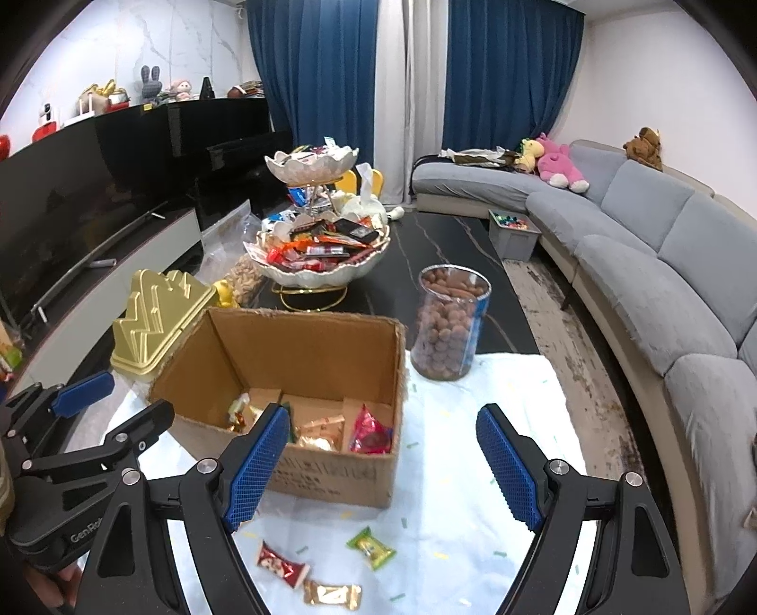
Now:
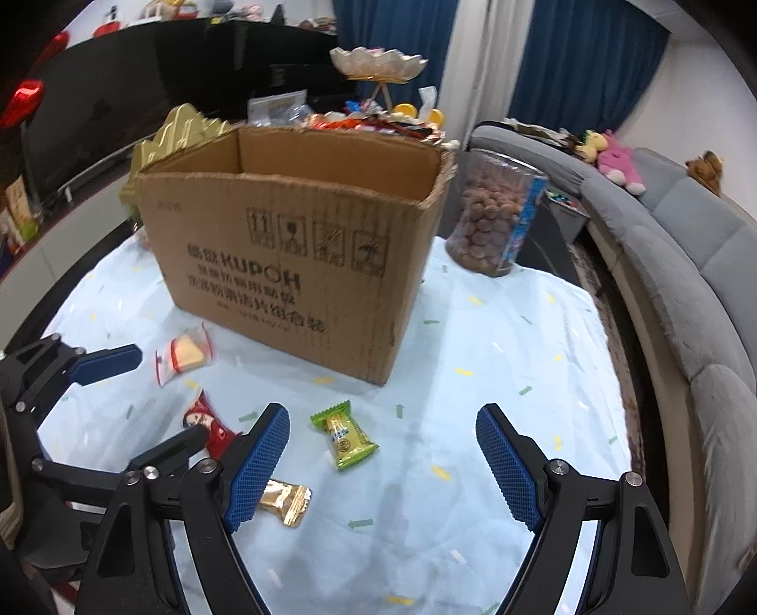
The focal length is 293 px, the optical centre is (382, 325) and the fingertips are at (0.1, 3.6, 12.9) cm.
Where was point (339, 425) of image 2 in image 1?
[366, 544]
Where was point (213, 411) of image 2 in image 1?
[277, 554]
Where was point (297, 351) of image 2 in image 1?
[320, 497]
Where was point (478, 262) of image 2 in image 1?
[441, 373]
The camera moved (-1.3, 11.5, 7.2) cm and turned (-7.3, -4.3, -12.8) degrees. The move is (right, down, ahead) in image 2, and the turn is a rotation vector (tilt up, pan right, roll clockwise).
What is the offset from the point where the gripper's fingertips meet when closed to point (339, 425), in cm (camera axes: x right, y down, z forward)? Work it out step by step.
Match in image 1: (366, 544)
Lens distortion: too large to triangulate
Estimated depth ~ 18.8 cm
Right of the camera ~ -2.9 cm
Down from the camera ~ 6.7 cm
Offset = (right, down, depth) - fingertips = (-2.9, 6.7, 18.8) - (0.1, 3.6, 12.9) = (-3.0, 3.1, 5.9) cm
Between the fingers? no
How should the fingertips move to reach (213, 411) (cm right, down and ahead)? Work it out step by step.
Match in image 1: (277, 554)
Lens distortion: too large to triangulate
Estimated depth ~ 18.2 cm
Right of the camera ~ -12.5 cm
Down from the camera ~ 6.3 cm
Offset = (right, down, depth) - fingertips = (-12.5, 6.3, 18.2) - (0.1, 3.6, 12.9) = (-12.6, 2.7, 5.3) cm
Between the fingers? no
